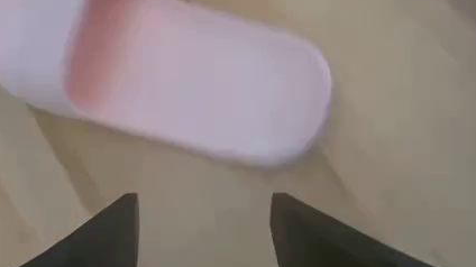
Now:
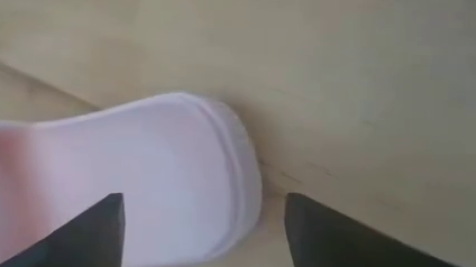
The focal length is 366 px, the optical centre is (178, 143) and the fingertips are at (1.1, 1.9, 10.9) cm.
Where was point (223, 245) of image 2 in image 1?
[277, 157]
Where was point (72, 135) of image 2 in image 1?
[183, 17]
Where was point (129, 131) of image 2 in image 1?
[240, 43]
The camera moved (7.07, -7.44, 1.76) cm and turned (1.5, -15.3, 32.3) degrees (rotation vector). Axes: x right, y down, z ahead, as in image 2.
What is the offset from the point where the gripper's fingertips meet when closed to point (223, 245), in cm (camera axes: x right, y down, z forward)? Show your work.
Same point in image 1: (277, 157)
Lens distortion: small
Corrected for the turn = (277, 157) rotated by (-1.5, 15.3, -32.3) degrees = (381, 78)
Shift in y = 78 - 245 = -167 px
Pixels from centre = 78 - 143 = -65 px
Depth = (focal length · move down - pixels from centre · move ahead) / shift = (366 · (-7.44) - (-65) · 1.76) / (-167) = (-2723.04 - (-114.4)) / (-167) = -2608.64 / (-167) = 15.6 cm
Right of the camera = (x - centre x) · depth / focal length = (223 - 178) · 15.6 / 366 = 1.9 cm
Down from the camera = (y - centre y) · depth / focal length = (245 - 143) · 15.6 / 366 = 4.3 cm
Offset = (right, down, depth) - fingertips = (1.9, 4.3, 15.6) - (1.1, 1.9, 10.9) = (0.8, 2.4, 4.7) cm
If I closed now, would that point be between the fingertips? no
